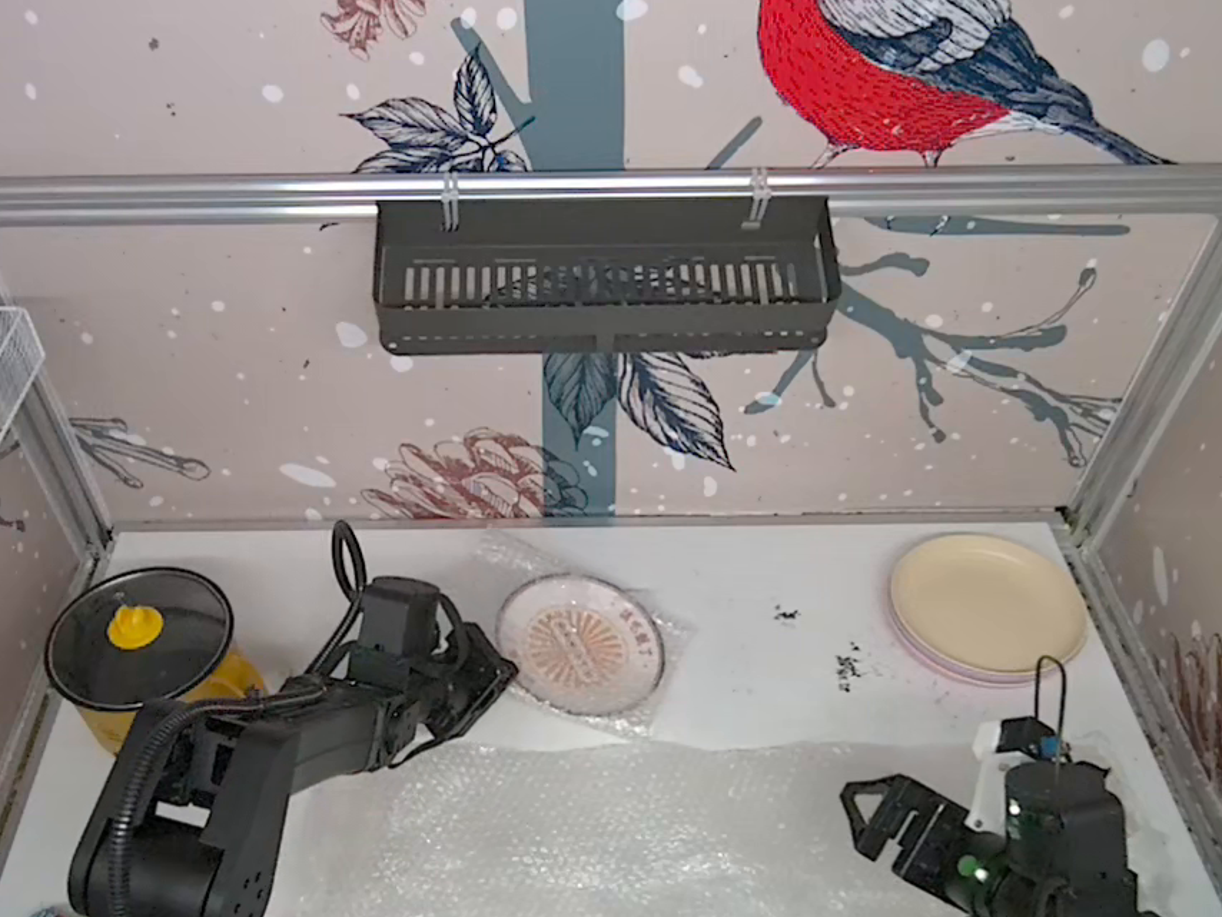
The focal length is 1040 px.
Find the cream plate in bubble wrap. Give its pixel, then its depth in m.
(972, 600), 1.138 m
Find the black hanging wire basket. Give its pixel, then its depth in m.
(757, 273), 0.958 m
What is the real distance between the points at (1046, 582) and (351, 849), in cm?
80.5
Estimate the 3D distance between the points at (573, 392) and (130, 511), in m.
0.56
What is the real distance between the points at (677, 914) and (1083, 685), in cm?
52.2
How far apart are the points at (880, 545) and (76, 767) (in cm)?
89.5
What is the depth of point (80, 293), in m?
1.05
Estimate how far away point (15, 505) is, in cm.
112.0
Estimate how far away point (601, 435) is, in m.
1.20
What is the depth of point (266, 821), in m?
0.56
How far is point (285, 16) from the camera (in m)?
0.87
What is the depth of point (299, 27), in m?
0.87
